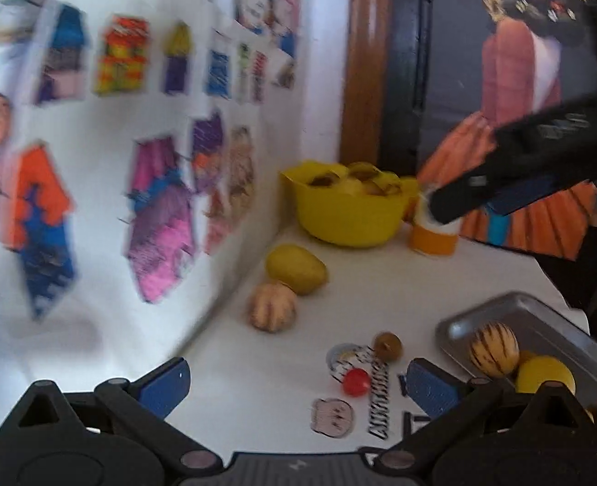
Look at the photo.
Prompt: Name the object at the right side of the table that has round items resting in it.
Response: A grey metal tray

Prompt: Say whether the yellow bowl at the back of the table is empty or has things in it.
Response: The yellow bowl has things in it.

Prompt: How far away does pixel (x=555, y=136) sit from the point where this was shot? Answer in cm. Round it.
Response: 11 centimeters.

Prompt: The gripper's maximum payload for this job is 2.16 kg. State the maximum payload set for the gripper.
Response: The gripper's maximum payload is 2.16 kg.

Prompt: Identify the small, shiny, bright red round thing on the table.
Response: A small red fruit, like a cherry tomato

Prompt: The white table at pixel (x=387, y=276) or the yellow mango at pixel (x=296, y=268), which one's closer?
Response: The yellow mango.

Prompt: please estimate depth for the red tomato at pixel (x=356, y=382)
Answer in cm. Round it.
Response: 25 centimeters.

